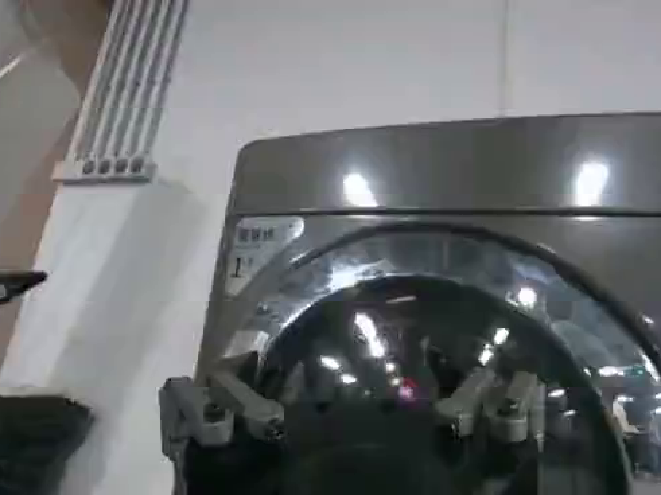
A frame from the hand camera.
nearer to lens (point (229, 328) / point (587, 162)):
Point (587, 162).
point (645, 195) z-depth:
0.54 m.
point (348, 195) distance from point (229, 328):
0.27 m.
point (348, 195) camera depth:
0.66 m.
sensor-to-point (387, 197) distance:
0.63 m.
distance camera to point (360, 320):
0.61 m.
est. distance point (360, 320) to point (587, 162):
0.36 m.
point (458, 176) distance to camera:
0.61 m.
